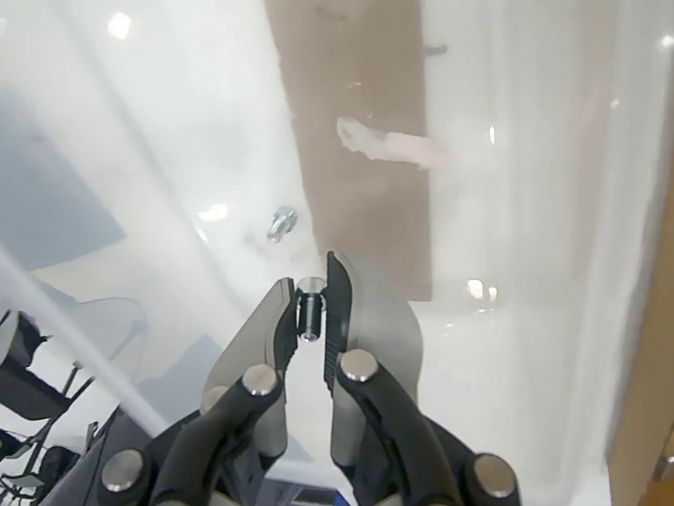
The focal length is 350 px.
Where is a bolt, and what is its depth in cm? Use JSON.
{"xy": [308, 317], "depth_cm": 11.7}
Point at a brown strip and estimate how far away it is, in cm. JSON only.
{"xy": [353, 79], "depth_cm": 14.2}
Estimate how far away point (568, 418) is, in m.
0.255
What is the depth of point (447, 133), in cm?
15.0
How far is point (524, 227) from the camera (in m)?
0.171
